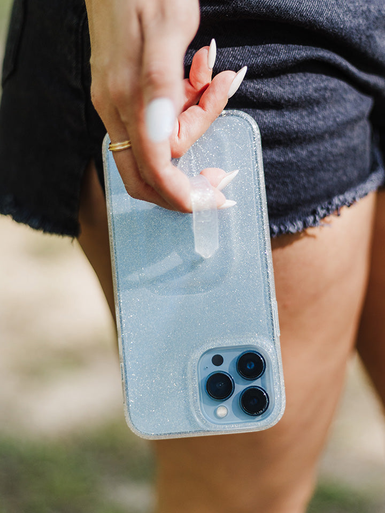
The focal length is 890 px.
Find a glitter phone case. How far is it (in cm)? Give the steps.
Position in the image: (197, 300)
Edge pixels: (197, 433), (223, 113)
Span in pixels = sqrt((223 - 197)^2 + (433 - 113)^2) = 321 px
Actual span: about 16.4 cm
Distance from the camera = focal length * actual span / span in pixels = 890 * 16.4 / 321 = 45.5 cm
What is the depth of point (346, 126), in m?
0.49
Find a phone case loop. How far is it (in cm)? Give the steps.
Position in the image: (203, 216)
Edge pixels: (200, 175), (208, 257)
Span in pixels = sqrt((208 - 200)^2 + (257 - 175)^2) = 82 px
Actual span: about 4.0 cm
Distance from the camera = focal length * actual span / span in pixels = 890 * 4.0 / 82 = 43.4 cm
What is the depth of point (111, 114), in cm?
37.6
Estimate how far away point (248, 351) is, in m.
0.45
